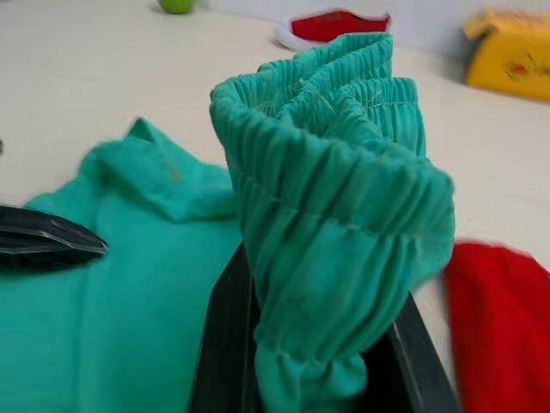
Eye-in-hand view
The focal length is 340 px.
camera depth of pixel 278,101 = 0.09m
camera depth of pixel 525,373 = 0.15m
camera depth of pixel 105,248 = 0.17m
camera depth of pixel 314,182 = 0.05m
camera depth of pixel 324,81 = 0.09m
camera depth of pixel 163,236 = 0.19m
